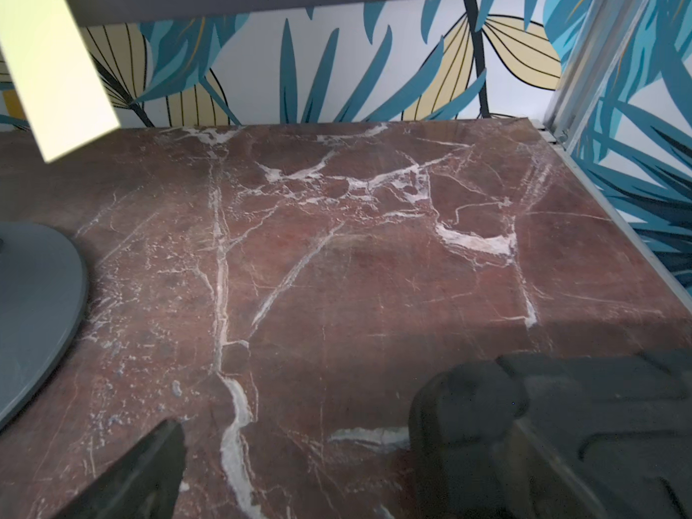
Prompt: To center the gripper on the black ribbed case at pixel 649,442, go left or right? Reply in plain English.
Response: Relative to the gripper, the black ribbed case at pixel 649,442 is on the right.

